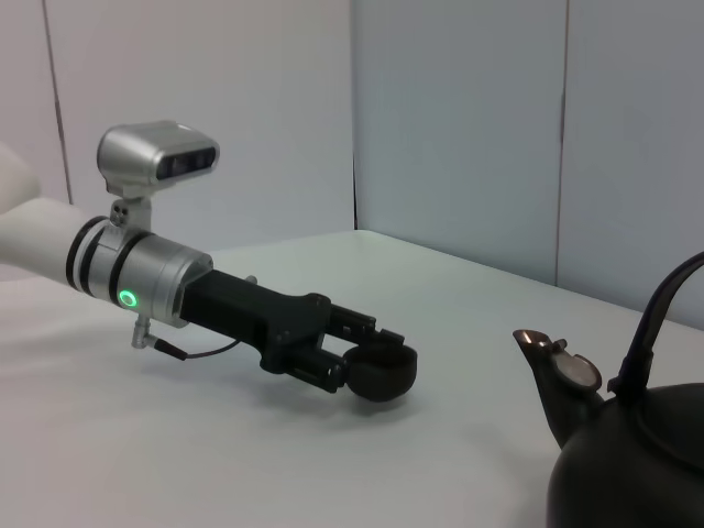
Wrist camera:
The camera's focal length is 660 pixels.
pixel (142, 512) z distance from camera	0.348 meters
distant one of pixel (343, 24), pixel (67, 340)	pixel (343, 24)
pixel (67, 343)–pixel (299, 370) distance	0.268 meters
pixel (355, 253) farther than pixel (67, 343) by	0.304 meters
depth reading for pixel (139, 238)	0.452 meters
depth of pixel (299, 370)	0.424 meters
